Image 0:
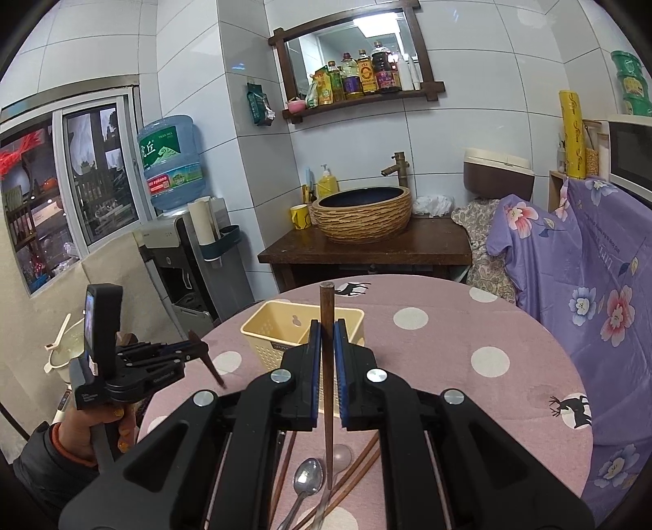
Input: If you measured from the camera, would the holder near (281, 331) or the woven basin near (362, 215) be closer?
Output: the holder
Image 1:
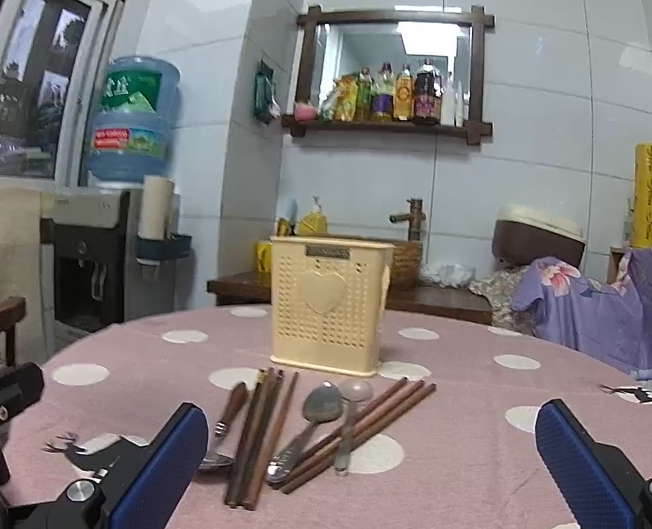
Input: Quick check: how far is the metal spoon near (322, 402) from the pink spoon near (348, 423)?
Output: about 3.4 centimeters
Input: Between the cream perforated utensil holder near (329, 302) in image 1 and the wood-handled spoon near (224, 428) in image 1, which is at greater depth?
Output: the cream perforated utensil holder
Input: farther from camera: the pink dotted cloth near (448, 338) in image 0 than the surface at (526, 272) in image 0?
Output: no
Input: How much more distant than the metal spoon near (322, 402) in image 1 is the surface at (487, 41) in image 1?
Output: about 94.1 centimeters
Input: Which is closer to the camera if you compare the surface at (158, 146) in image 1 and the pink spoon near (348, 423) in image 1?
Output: the pink spoon near (348, 423) in image 1
